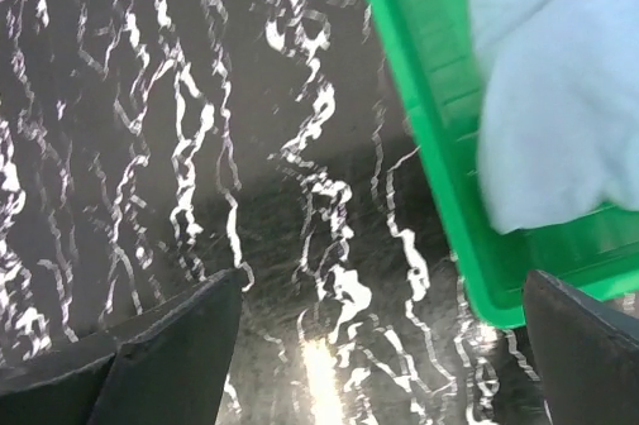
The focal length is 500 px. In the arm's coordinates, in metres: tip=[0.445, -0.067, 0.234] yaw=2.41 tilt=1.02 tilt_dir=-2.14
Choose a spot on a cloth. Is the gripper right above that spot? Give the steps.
Cloth: pixel (629, 27)
Going straight down, the gripper lands at: (456, 282)
Gap right in the picture ≈ 0.114 m
Gap up in the picture ≈ 0.152 m
Picture right, in the arm's axes = (cos(yaw), sin(yaw)) = (cos(2.41), sin(2.41)) = (-0.744, 0.668)
Picture up, in the arm's axes = (-sin(yaw), cos(yaw)) = (-0.668, -0.744)
Move = gap right × picture right + gap up × picture up = 0.114 × (-0.744, 0.668) + 0.152 × (-0.668, -0.744) = (-0.186, -0.037) m
New position = tip + move = (0.445, -0.067) + (-0.186, -0.037) = (0.259, -0.104) m
Distance to move = √((-0.186)² + (-0.037)²) = 0.190 m
Lined up (within 0.02 m)? 0.190 ≥ 0.02, so no
